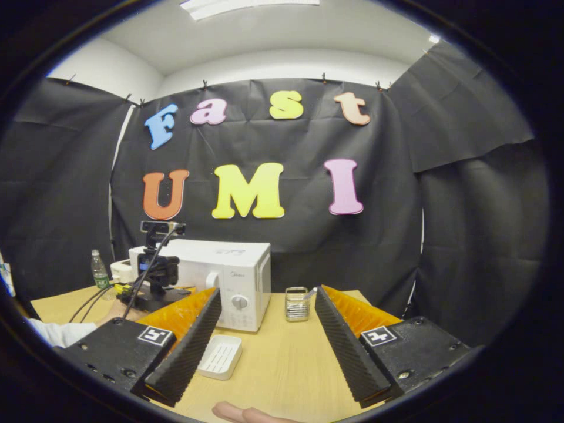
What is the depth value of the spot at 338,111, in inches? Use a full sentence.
Relative to the camera, the spot at 338,111 sits at a depth of 36.7 inches.
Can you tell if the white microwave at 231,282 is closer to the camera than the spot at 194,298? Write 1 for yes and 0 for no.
0
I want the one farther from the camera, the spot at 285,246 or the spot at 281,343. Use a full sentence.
Of the spot at 285,246 and the spot at 281,343, the one farther from the camera is the spot at 285,246.
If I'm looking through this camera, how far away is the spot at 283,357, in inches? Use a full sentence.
Measured from the camera, the spot at 283,357 is 12.6 inches away.
